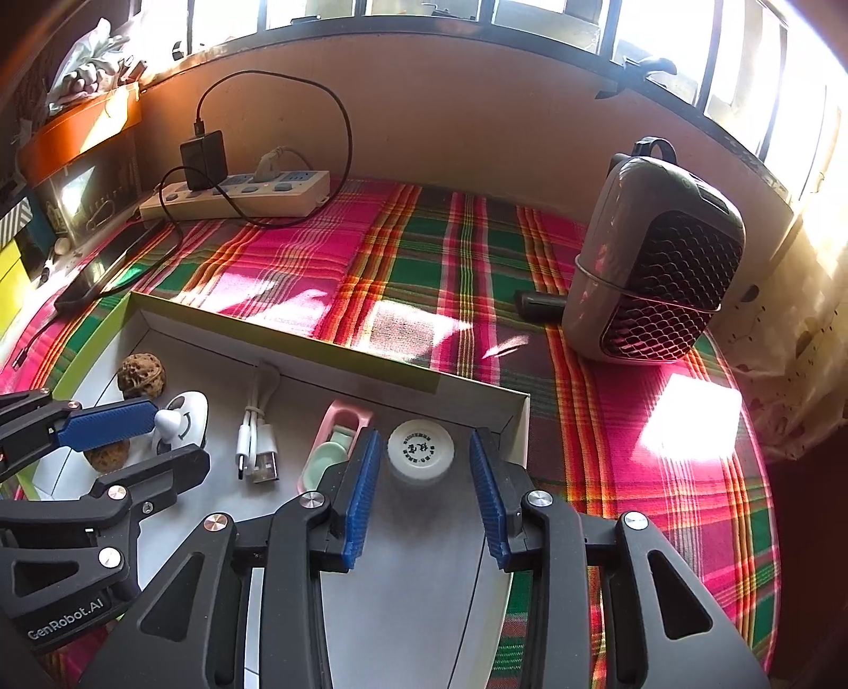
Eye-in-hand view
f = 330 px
Looking through the back of a transparency of this image, is the white round cap at [421, 448] on the left or right of the power strip?
left
In standard image coordinates, where y grows downward, which of the power strip or the white round cap at [421, 448] has the larger y value?
the white round cap
Would `dist(the power strip) > dist(the white round cap at [421, 448])` evaluate to true, with dist measured from the camera?
yes
After turning this image a quarter turn clockwise, is the white round cap at [421, 448] below or above the power strip?
below
If this photo were rotated 180 degrees, which would then sit nearer the top edge, the white round cap at [421, 448] or the power strip?
the white round cap
If a ripple spread out evenly in all directions from the camera, which object would it pass second, the power strip or the white round cap at [421, 448]?
the power strip
